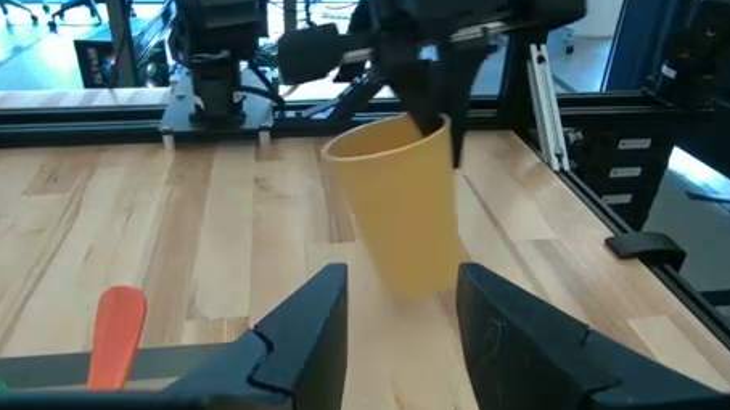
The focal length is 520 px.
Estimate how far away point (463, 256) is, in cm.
42.7
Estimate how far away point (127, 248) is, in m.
0.424
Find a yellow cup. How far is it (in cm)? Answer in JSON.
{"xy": [389, 163], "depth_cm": 29.8}
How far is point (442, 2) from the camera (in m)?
0.259
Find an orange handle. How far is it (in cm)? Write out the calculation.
Pixel: (121, 306)
Edge pixels: (94, 335), (136, 343)
Apparent size = sqrt((136 - 94)^2 + (343 - 335)^2) = 43 px
Actual size: about 1.7 cm
Depth = focal length * actual size / apparent size = 520 * 1.7 / 43 = 20.6 cm
